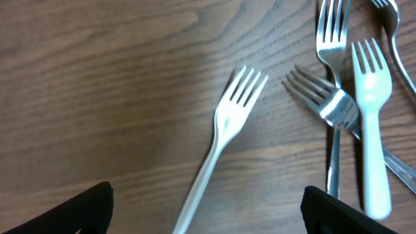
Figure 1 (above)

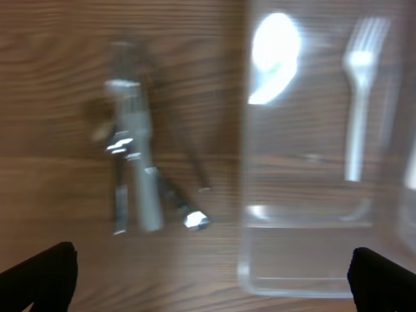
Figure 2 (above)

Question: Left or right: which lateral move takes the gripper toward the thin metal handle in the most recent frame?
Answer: Right.

